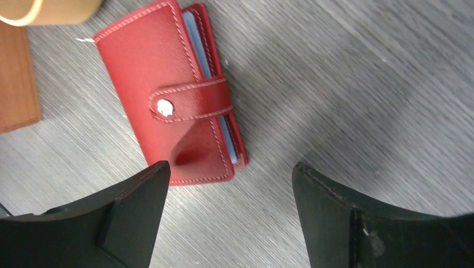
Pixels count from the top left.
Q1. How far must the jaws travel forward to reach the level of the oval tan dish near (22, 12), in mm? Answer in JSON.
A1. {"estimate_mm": 64}

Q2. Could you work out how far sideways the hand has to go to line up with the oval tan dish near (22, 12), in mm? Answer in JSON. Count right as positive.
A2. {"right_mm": -121}

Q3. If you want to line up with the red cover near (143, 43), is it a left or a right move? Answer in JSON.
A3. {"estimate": "left"}

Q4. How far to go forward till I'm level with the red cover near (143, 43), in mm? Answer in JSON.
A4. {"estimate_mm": 40}

